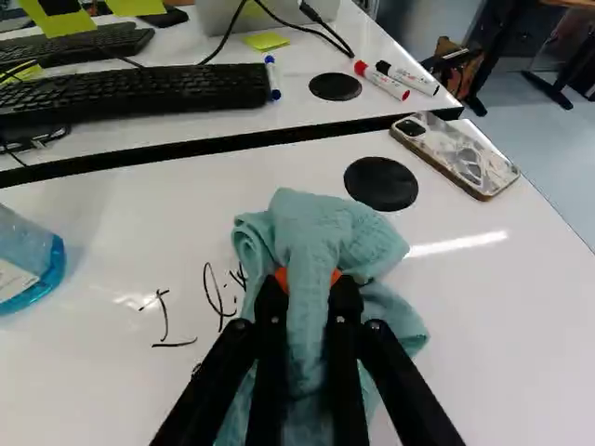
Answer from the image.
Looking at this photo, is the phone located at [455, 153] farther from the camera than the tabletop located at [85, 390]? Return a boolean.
True
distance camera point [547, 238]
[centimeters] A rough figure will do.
About 24 cm.
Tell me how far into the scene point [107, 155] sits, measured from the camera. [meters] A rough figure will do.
About 0.28 m.
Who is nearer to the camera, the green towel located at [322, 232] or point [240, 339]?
Point [240, 339].
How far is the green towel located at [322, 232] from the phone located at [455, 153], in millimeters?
About 250 mm.
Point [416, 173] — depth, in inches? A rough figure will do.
About 11 in.
